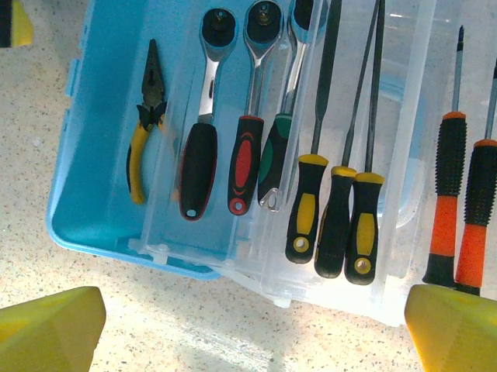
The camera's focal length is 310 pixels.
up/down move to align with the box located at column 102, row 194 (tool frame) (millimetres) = down 64
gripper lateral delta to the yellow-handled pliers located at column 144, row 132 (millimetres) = left 105
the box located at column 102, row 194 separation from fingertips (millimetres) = 251
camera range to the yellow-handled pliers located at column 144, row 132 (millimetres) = 294
